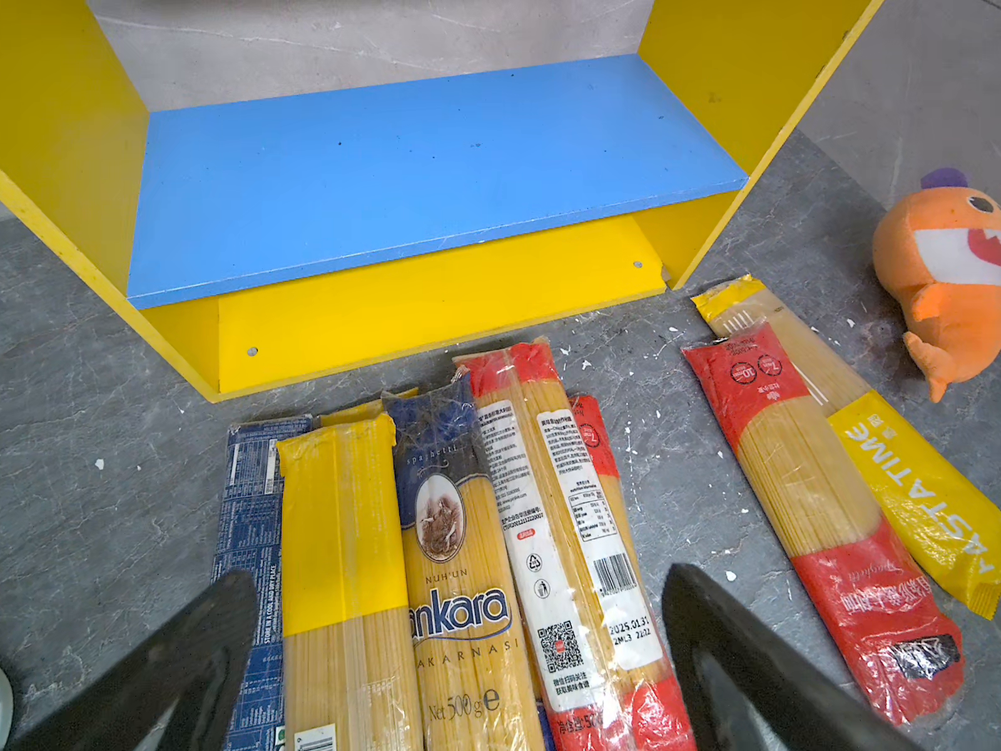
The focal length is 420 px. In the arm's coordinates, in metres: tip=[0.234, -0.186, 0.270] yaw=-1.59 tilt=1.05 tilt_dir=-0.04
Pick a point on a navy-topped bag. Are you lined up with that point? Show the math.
Navy-topped bag: pixel (459, 586)
Where the gripper would land if lowered straight down: (446, 634)
Gap right in the picture ~ 0.009 m
Gap up in the picture ~ 0.025 m
Picture right, in the arm's axes = (cos(yaw), sin(yaw)) = (cos(-1.59), sin(-1.59)) = (-0.019, -1.000)
Picture up, in the arm's axes = (-sin(yaw), cos(yaw)) = (1.000, -0.019)
Move = gap right * picture right + gap up * picture up = 0.009 * (-0.019, -1.000) + 0.025 * (1.000, -0.019) = (0.025, -0.009) m
Target = tip + move = (0.234, -0.186) + (0.025, -0.009) = (0.259, -0.195) m
Distance to move = sqrt(0.025**2 + (-0.009)**2) = 0.027 m
Lined up (within 0.02 m)? 0.027 >= 0.02, so no
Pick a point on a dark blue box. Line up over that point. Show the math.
Dark blue box: pixel (251, 520)
Where the gripper would land if lowered straight down: (446, 634)
Gap right in the picture ~ -0.144 m
Gap up in the picture ~ 0.069 m
Picture right, in the arm's axes = (cos(yaw), sin(yaw)) = (cos(-1.59), sin(-1.59)) = (-0.019, -1.000)
Picture up, in the arm's axes = (-sin(yaw), cos(yaw)) = (1.000, -0.019)
Move = gap right * picture right + gap up * picture up = -0.144 * (-0.019, -1.000) + 0.069 * (1.000, -0.019) = (0.072, 0.143) m
Target = tip + move = (0.234, -0.186) + (0.072, 0.143) = (0.306, -0.043) m
Distance to move = sqrt(0.072**2 + 0.143**2) = 0.160 m
Lined up before moving (within 0.02 m)? 0.160 >= 0.02, so no
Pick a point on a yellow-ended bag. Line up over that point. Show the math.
Yellow-ended bag: pixel (341, 532)
Where the gripper would land if lowered straight down: (446, 634)
Gap right in the picture ~ -0.072 m
Gap up in the picture ~ 0.056 m
Picture right, in the arm's axes = (cos(yaw), sin(yaw)) = (cos(-1.59), sin(-1.59)) = (-0.019, -1.000)
Picture up, in the arm's axes = (-sin(yaw), cos(yaw)) = (1.000, -0.019)
Move = gap right * picture right + gap up * picture up = -0.072 * (-0.019, -1.000) + 0.056 * (1.000, -0.019) = (0.057, 0.071) m
Target = tip + move = (0.234, -0.186) + (0.057, 0.071) = (0.291, -0.115) m
Distance to move = sqrt(0.057**2 + 0.071**2) = 0.091 m
Lined up before moving (within 0.02 m)? 0.091 >= 0.02, so no
